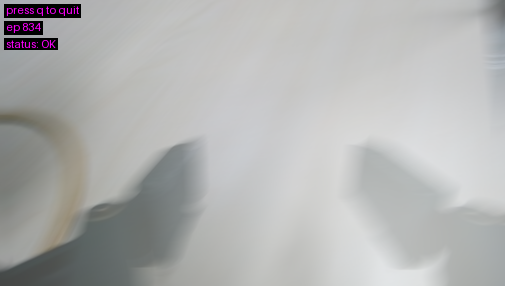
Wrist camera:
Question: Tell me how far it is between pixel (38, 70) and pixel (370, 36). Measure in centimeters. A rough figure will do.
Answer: roughly 28 centimeters

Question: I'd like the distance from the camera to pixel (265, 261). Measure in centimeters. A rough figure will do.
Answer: roughly 13 centimeters

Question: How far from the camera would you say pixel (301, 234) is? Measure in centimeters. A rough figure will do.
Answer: roughly 13 centimeters

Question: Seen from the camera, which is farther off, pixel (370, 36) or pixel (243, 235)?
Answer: pixel (370, 36)

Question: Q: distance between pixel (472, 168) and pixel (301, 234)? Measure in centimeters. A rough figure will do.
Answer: roughly 10 centimeters

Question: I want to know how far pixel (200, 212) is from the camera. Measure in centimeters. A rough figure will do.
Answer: roughly 14 centimeters

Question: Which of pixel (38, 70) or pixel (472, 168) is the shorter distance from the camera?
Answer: pixel (472, 168)

